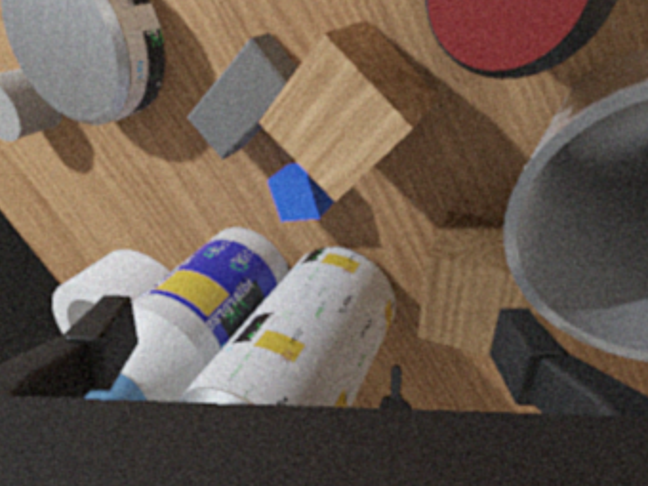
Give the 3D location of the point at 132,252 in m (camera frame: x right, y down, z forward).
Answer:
(-0.149, 0.008, 0.349)

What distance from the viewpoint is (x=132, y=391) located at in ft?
0.673

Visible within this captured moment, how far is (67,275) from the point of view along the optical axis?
40.9 cm

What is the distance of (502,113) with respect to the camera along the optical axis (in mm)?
196

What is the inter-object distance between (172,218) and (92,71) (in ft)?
0.356

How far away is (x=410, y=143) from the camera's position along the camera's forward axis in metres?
0.218

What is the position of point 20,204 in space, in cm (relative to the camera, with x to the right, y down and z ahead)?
(-26.1, -3.2, 38.4)

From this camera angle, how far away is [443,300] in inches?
7.83

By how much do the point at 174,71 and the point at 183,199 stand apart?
81 mm

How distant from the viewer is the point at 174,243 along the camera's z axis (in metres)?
0.325

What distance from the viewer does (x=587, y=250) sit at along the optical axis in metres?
0.149

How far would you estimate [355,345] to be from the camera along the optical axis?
0.215m
